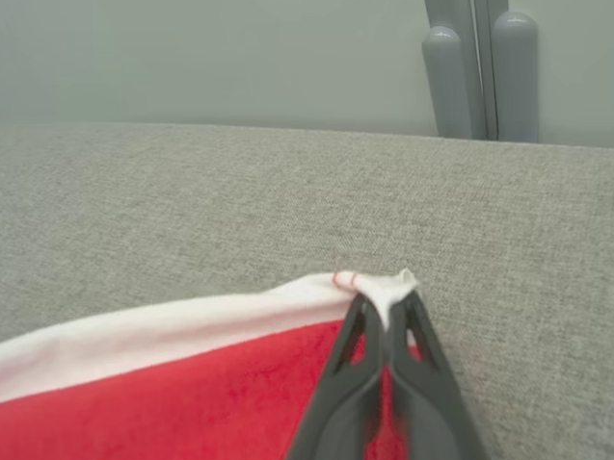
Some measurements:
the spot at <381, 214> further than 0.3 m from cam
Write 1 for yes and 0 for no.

0

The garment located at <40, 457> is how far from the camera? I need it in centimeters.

13.1 cm

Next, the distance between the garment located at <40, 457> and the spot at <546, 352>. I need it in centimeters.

13.8 cm

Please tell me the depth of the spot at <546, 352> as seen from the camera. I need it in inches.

4.7 in

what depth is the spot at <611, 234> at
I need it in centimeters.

13.4 cm

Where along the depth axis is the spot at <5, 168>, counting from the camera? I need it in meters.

0.292 m

